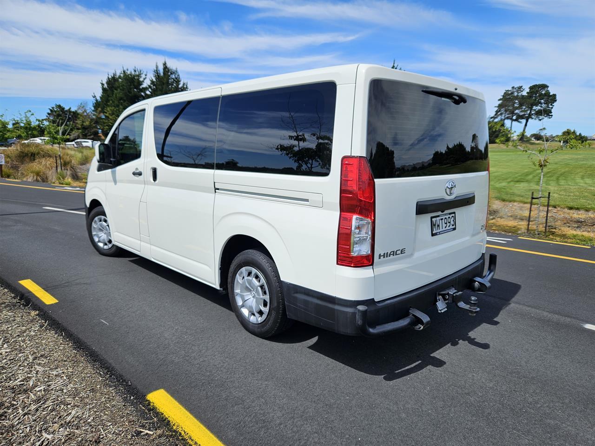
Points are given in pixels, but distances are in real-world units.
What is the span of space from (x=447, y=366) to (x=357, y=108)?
7.03 feet

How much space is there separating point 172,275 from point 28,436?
3.19 m

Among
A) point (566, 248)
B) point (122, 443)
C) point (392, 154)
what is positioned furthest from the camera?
point (566, 248)

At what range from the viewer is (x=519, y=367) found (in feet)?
10.8

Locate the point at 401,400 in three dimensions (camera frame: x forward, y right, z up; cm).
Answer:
(283, 72, -122)

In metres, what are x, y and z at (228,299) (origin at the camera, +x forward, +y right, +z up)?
(4.70, -0.80, -0.88)

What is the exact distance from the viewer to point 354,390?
293 centimetres

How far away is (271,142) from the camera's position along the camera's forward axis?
332 cm

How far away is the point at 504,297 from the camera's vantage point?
191 inches

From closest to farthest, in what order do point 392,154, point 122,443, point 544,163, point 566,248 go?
point 122,443 → point 392,154 → point 566,248 → point 544,163

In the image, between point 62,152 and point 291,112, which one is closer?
point 291,112

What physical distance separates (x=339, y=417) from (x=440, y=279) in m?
1.49

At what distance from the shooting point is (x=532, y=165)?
2972 cm

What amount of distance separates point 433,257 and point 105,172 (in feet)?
14.9

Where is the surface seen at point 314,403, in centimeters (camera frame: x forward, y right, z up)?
(277, 11, -122)

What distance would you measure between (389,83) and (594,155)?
42273 millimetres

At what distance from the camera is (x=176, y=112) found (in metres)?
4.37

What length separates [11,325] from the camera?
3.73 m

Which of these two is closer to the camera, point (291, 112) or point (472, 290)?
point (291, 112)

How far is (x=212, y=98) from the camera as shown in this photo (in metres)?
3.94

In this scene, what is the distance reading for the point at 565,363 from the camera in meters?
3.37

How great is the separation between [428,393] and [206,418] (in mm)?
1540

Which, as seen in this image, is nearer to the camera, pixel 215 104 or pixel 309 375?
pixel 309 375
